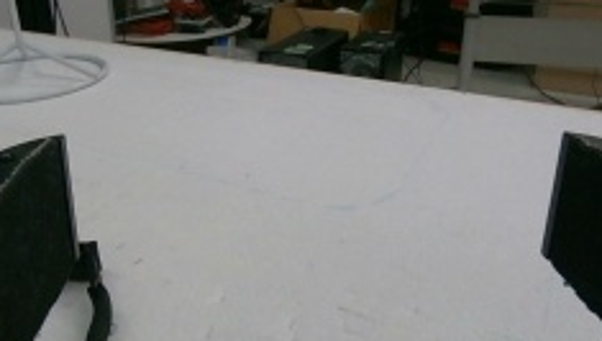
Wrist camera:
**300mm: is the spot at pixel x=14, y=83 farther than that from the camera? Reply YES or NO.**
YES

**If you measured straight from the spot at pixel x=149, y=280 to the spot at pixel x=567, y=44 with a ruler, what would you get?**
Approximately 1806mm

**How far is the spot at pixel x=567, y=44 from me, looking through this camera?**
Approximately 1743mm

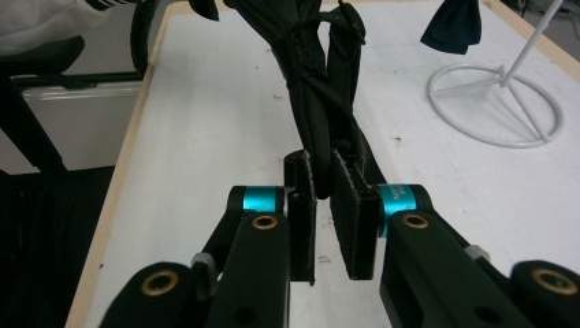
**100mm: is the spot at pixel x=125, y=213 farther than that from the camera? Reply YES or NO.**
YES

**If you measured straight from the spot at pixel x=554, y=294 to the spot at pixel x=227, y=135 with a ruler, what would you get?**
Approximately 276mm

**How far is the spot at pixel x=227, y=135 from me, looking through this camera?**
Approximately 297mm

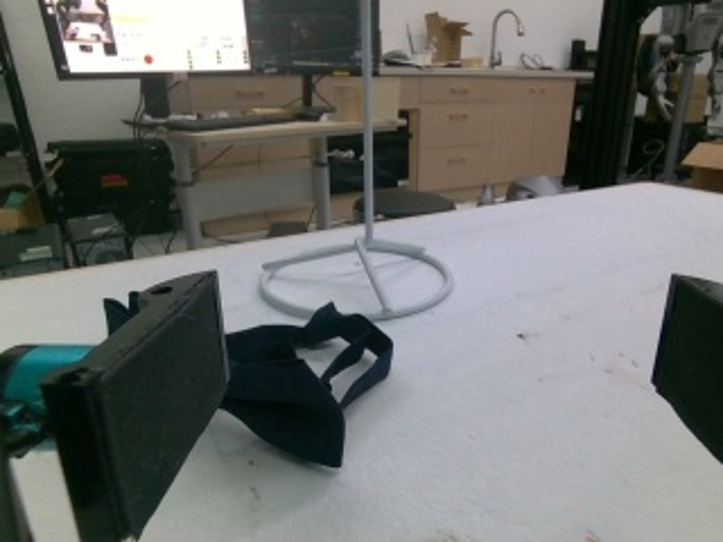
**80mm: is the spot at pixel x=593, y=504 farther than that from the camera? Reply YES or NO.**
YES

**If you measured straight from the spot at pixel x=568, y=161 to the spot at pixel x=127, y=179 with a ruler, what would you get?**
Approximately 2884mm

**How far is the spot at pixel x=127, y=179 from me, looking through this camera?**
Approximately 2508mm

